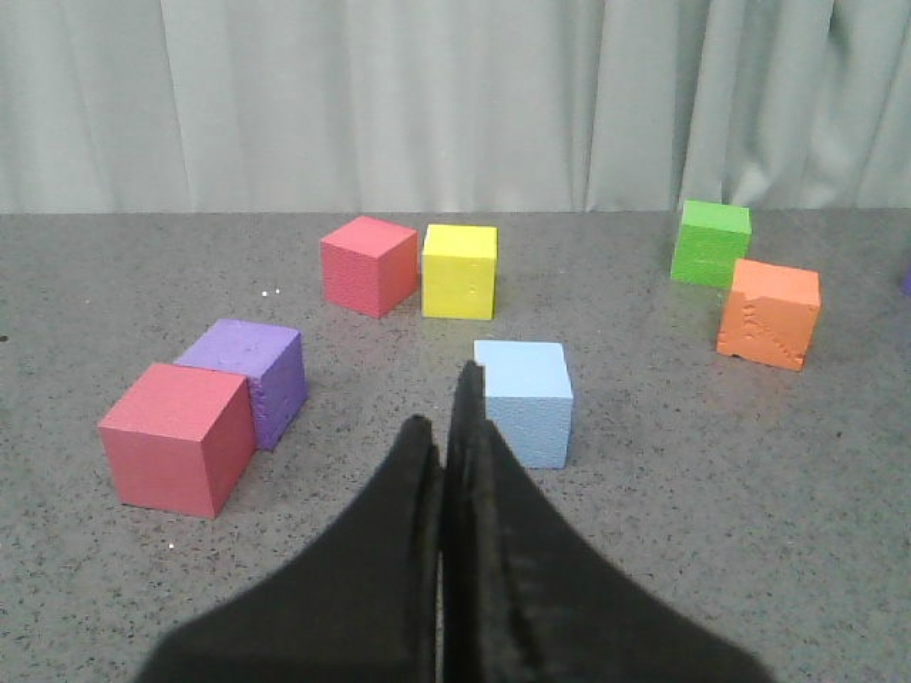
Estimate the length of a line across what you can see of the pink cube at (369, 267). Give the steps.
Real size ~ 8.9 cm
Opposite edges: (369, 218), (369, 315)
Size in the image = 315 - 218 = 97 px
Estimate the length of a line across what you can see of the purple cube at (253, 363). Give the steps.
Real size ~ 8.1 cm
Opposite edges: (214, 325), (299, 409)
Size in the image = sqrt((299 - 214)**2 + (409 - 325)**2) = 120 px
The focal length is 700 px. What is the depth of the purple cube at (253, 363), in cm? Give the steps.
Depth = focal length * real size / size in the image = 700 * 8.1 / 120 = 47.2 cm
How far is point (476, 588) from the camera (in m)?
0.075
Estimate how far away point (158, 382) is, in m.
0.415
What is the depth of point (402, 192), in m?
0.784
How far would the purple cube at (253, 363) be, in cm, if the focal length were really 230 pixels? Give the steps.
Depth = focal length * real size / size in the image = 230 * 8.1 / 120 = 15.5 cm
